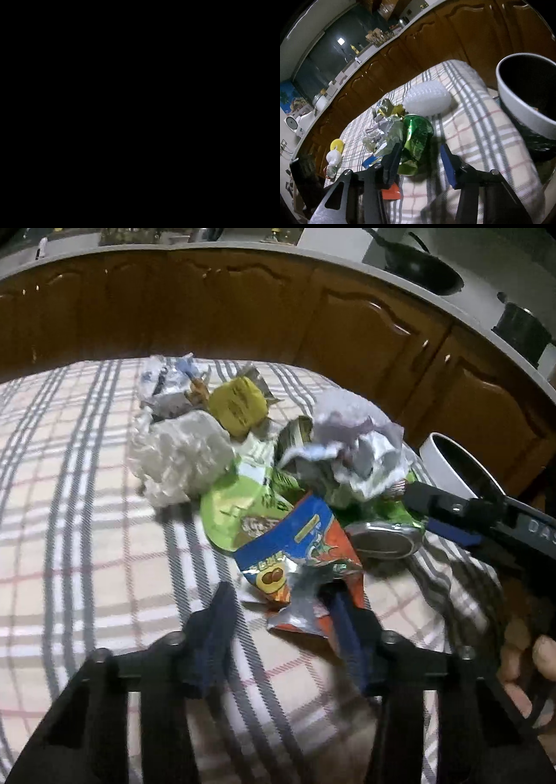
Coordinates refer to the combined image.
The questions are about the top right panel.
<question>I'm about to grab the white foam sleeve at 428,100. How wide is it, in centimeters? Format: JSON</question>
<answer>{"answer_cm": 9.0}</answer>
<question>I need to know which of the white foam sleeve at 428,100 and the green can at 416,136 is farther from the camera. Format: JSON</question>
<answer>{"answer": "white foam sleeve"}</answer>
<question>how far the green can at 416,136 from the white foam sleeve at 428,100
(in centimeters) Format: JSON</question>
<answer>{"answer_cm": 6.9}</answer>
